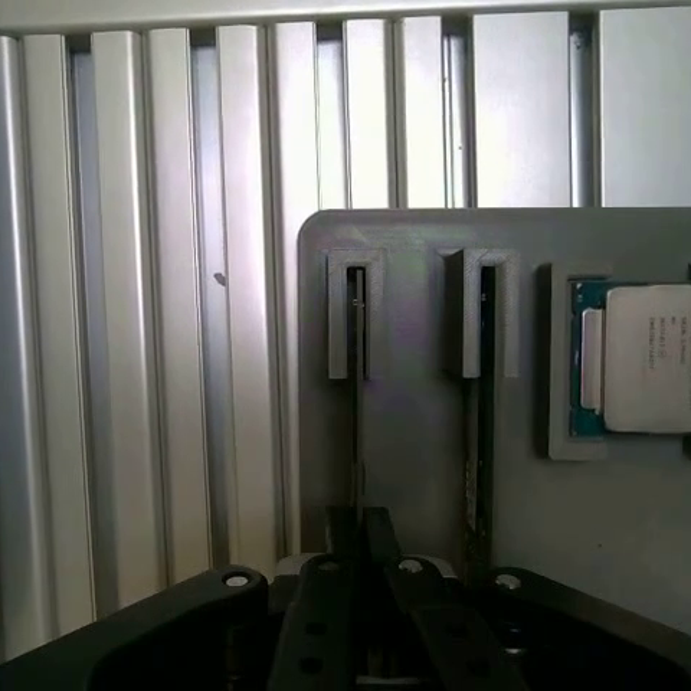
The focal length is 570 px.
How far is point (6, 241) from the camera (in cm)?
18.4
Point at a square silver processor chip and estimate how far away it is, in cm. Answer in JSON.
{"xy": [662, 356], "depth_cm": 16.1}
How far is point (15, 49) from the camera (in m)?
0.181
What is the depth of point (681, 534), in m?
0.177
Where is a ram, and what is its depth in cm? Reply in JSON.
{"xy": [357, 389], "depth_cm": 16.8}
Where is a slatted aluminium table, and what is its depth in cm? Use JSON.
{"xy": [140, 359], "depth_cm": 18.6}
